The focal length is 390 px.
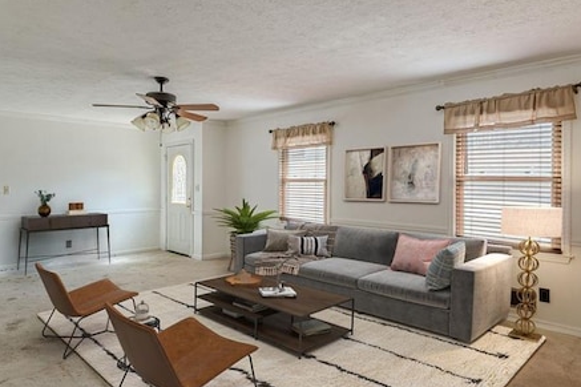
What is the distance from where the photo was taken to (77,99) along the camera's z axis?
490cm

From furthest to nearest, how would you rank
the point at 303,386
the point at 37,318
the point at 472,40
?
the point at 37,318
the point at 472,40
the point at 303,386

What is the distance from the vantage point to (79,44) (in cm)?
295

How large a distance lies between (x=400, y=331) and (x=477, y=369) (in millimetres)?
738

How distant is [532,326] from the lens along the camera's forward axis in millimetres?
3491

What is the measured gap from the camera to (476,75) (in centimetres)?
401

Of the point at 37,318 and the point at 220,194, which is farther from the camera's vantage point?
the point at 220,194

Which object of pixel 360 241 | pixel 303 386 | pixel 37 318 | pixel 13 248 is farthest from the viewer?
pixel 13 248

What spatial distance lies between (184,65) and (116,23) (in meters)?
1.01

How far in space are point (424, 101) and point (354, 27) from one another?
2.01 m

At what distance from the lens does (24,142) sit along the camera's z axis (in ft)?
19.2

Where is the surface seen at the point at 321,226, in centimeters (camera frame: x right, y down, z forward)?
(39, 43, 515)

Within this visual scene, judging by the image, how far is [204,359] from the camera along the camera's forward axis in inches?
86.9

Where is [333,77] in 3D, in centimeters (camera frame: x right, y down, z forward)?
(44, -122, 411)

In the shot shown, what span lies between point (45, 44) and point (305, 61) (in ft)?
6.95

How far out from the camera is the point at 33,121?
592 centimetres

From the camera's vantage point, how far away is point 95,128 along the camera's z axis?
261 inches

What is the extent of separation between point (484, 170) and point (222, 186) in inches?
167

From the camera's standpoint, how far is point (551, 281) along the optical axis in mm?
3690

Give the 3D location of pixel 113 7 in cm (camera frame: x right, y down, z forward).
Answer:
(-109, -114, 232)

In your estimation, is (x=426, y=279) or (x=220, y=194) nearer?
(x=426, y=279)

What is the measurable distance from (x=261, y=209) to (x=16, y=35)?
13.8ft

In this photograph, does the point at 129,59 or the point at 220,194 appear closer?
the point at 129,59
